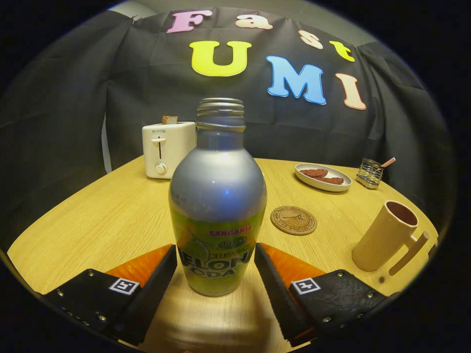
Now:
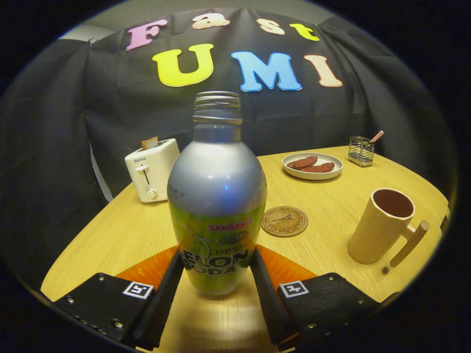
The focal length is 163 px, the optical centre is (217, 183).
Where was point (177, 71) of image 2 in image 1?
[210, 61]
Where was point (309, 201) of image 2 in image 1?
[318, 207]
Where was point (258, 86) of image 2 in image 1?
[285, 93]
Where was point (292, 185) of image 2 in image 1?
[302, 190]
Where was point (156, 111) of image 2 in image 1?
[181, 94]
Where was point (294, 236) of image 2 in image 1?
[303, 235]
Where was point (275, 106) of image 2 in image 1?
[296, 115]
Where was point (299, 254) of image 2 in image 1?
[307, 253]
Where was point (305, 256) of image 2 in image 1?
[313, 255]
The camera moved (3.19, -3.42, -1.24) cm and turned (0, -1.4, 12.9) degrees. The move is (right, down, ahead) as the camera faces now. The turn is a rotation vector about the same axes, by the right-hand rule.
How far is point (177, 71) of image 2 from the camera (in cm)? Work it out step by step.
In image 1: (210, 61)
Lens distortion: too large to triangulate
Depth by eye ≈ 53.0 cm
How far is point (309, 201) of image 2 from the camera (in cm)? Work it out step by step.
In image 1: (318, 207)
Lens distortion: too large to triangulate
Depth by eye ≈ 29.0 cm
